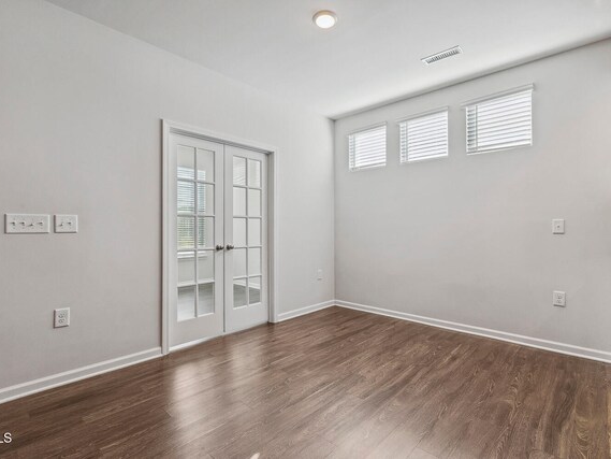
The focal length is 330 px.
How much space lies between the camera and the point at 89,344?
101 inches

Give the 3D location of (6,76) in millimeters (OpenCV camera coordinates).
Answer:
(-1971, -1010, 2251)

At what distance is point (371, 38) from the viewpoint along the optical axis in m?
2.69

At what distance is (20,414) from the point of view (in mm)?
2079

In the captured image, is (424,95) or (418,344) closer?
(418,344)

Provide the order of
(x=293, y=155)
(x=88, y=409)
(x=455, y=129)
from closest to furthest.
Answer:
(x=88, y=409) < (x=455, y=129) < (x=293, y=155)

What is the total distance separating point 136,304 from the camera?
2820 millimetres

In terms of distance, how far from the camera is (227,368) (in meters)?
2.66

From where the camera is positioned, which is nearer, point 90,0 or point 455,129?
point 90,0

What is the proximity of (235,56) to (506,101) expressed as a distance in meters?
2.65

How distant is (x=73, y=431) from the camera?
1888 mm

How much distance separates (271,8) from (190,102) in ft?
4.00

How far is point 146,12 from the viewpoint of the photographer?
246 cm

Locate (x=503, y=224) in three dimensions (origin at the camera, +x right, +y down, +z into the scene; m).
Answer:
(1.97, -0.05, 3.17)

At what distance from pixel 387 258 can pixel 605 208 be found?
2158mm

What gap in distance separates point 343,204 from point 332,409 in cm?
299

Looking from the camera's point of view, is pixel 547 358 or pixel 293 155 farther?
pixel 293 155

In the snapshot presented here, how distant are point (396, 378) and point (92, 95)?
317 cm

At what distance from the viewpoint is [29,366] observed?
7.63 ft

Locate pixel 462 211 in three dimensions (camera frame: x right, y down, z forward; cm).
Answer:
(170, -20, 345)

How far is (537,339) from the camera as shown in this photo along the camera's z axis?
2956 mm

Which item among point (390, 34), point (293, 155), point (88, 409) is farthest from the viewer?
point (293, 155)

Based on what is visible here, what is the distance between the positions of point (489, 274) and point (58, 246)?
3.77 meters
